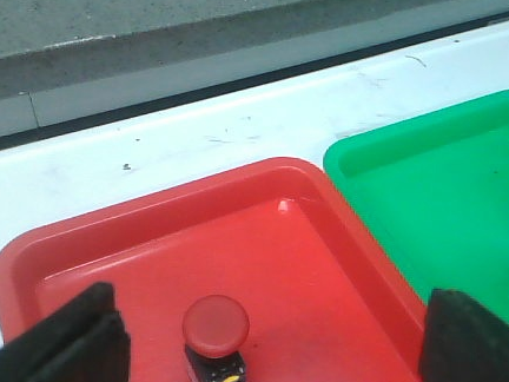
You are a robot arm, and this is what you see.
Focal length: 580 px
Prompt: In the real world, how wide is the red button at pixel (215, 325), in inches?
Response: Approx. 1.4 in.

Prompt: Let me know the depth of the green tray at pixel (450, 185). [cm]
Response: Approx. 52.6 cm.

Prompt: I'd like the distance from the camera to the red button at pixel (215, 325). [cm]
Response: Approx. 32.7 cm.

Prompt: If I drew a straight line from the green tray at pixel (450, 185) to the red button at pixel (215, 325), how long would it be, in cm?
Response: Approx. 28.8 cm.

